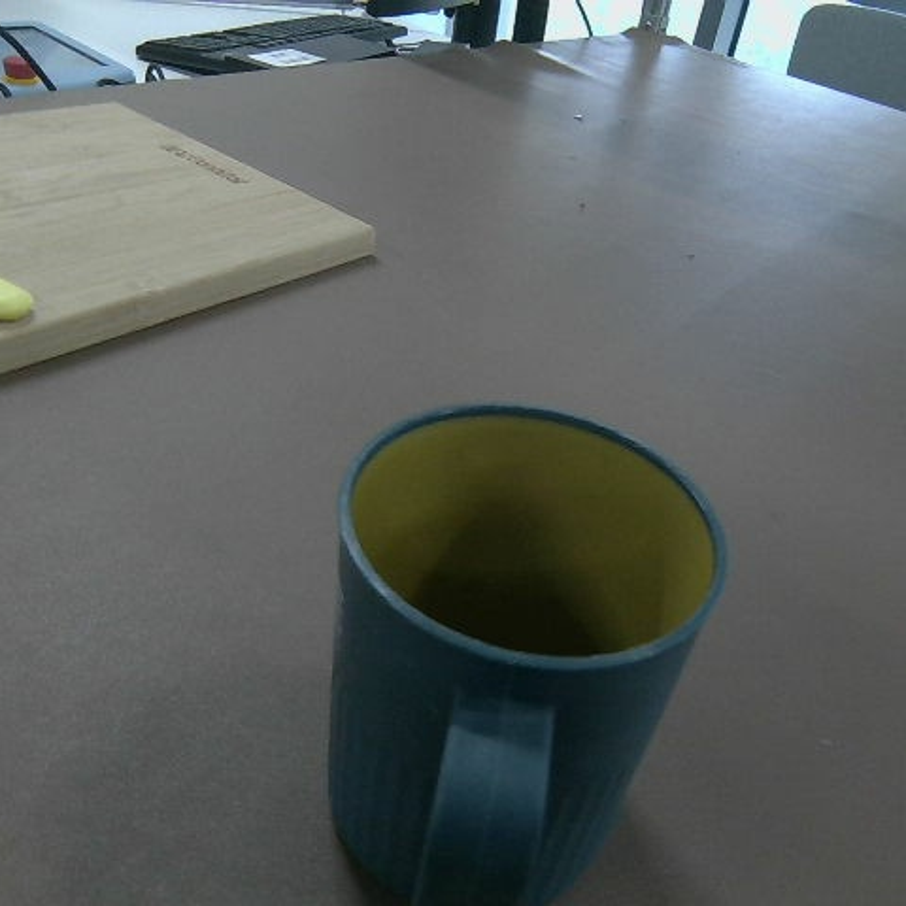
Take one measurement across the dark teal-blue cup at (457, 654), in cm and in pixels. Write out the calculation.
True size ≈ 7.1 cm
Edges: (334, 650), (683, 664)
Size in pixels = √((683 − 334)² + (664 − 650)²) = 349 px
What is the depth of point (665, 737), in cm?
26.3
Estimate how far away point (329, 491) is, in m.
0.327
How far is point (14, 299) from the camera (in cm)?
34.8
